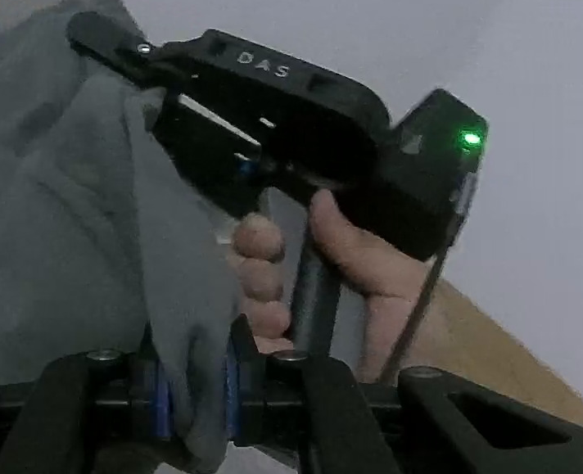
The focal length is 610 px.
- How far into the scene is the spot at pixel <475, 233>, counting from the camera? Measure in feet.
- 5.2 feet from the camera.
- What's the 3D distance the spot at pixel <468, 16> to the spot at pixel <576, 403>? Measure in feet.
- Estimated: 3.7 feet.
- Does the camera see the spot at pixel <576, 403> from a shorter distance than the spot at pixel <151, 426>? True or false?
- false
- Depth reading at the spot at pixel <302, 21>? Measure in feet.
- Around 4.8 feet.
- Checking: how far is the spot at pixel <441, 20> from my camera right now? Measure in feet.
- Estimated at 5.4 feet.
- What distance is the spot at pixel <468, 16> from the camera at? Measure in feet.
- Estimated at 5.6 feet.
